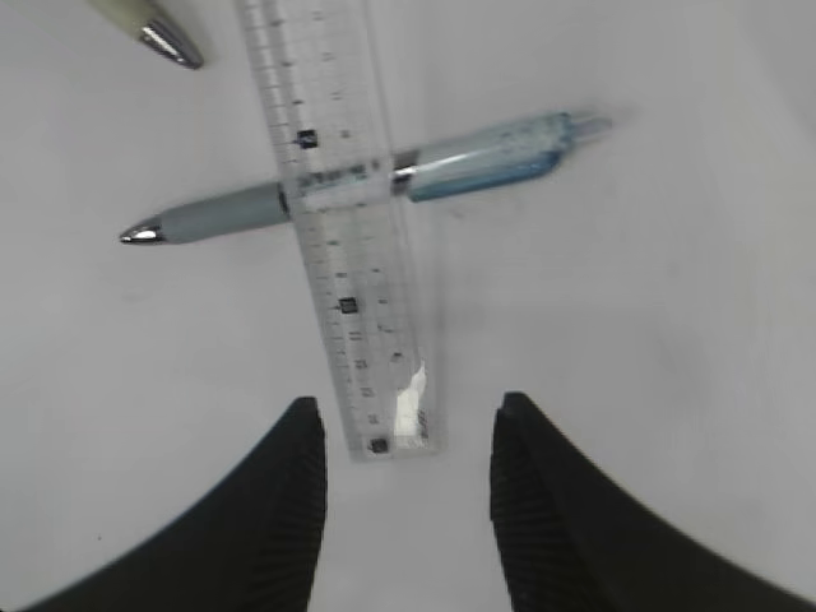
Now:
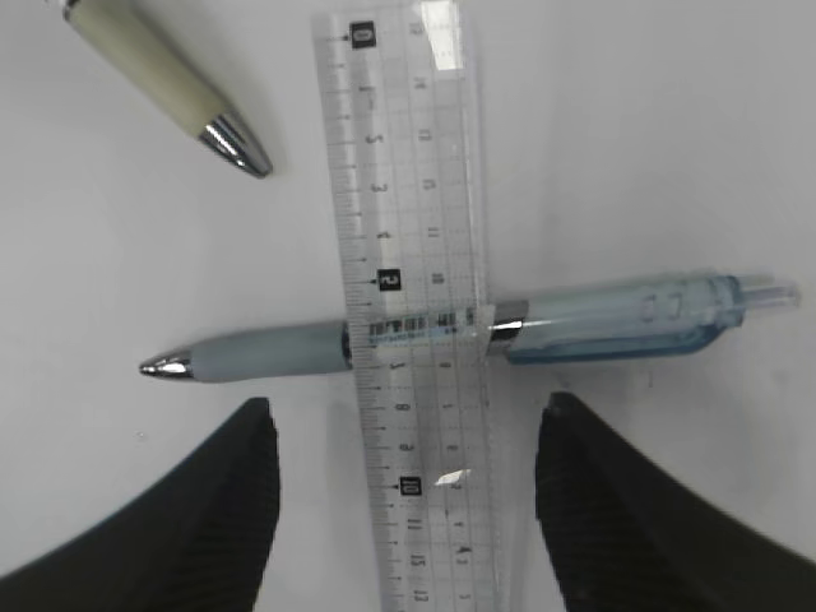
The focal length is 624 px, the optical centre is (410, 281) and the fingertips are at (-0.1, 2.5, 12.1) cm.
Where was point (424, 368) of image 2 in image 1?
[346, 209]
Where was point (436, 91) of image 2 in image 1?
out of view
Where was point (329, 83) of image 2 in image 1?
out of view
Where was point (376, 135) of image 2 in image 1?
[280, 19]
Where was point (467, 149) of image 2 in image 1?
[356, 25]
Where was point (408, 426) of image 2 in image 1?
[340, 258]
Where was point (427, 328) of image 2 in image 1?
[344, 177]
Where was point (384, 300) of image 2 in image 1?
[306, 156]
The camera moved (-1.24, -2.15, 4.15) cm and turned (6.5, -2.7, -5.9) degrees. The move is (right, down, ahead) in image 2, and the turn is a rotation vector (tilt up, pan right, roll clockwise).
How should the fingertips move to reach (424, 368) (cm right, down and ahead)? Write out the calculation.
In image 1: (346, 209)
Lens distortion: small
Without the rotation = (346, 209) rotated by (-6.5, 2.7, 5.9) degrees = (380, 276)
Shift in y = 276 - 368 = -92 px
Pixels from centre = 276 - 281 = -5 px
Depth = (focal length * move down - pixels from centre * move ahead) / shift = (624 * (-2.15) - (-5) * 4.15) / (-92) = (-1341.6 - (-20.75)) / (-92) = -1320.85 / (-92) = 14.4 cm
Right of the camera = (x - centre x) * depth / focal length = (424 - 410) * 14.4 / 624 = 0.3 cm
Down from the camera = (y - centre y) * depth / focal length = (368 - 281) * 14.4 / 624 = 2.0 cm
From the fingertips = (right, down, depth) - fingertips = (0.3, 2.0, 14.4) - (-0.1, 2.5, 12.1) = (0.4, -0.5, 2.3) cm
Between the fingers? no
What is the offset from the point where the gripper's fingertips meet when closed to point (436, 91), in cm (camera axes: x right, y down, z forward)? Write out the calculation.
In image 1: out of view, so can't triangulate
Estimated depth ≈ 13.0 cm
Right of the camera = (x - centre x) * depth / focal length = (436 - 410) * 13.0 / 624 = 0.5 cm
Down from the camera = (y - centre y) * depth / focal length = (91 - 281) * 13.0 / 624 = -4.0 cm
From the fingertips = (right, down, depth) - fingertips = (0.5, -4.0, 13.0) - (-0.1, 2.5, 12.1) = (0.6, -6.5, 0.9) cm
Between the fingers? no
